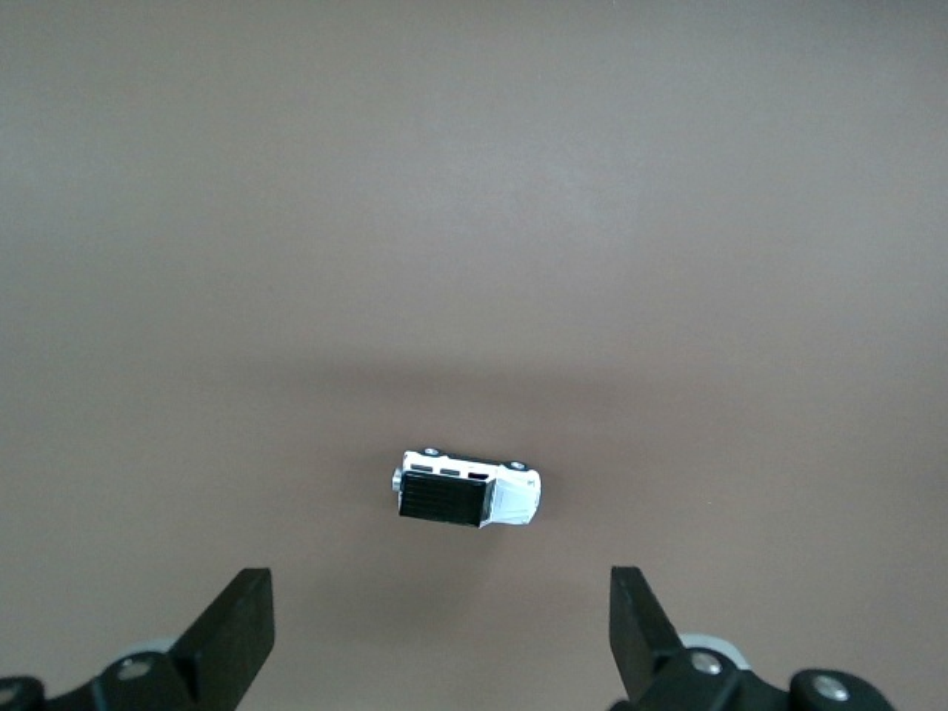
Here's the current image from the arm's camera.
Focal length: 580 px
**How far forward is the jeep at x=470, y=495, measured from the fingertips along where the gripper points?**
approx. 31.9 cm

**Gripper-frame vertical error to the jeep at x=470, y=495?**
8.0 cm down

